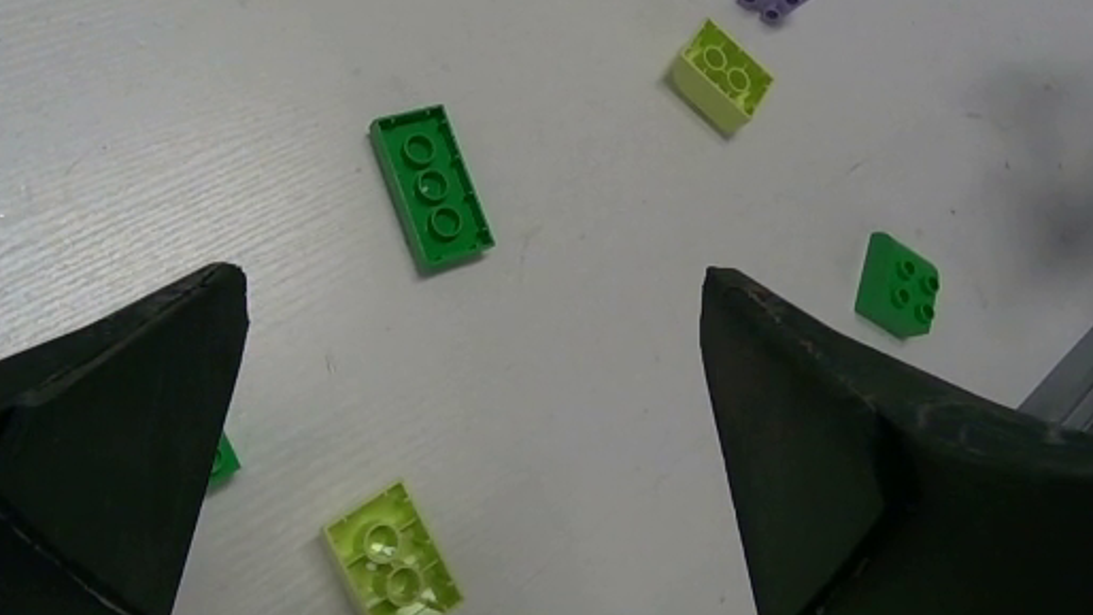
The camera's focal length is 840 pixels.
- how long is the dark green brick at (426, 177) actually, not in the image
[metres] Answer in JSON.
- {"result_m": 0.064}
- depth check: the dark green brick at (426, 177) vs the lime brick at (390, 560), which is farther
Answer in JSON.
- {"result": "dark green brick"}
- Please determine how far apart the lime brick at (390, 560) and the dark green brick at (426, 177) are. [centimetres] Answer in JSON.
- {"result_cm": 14.5}
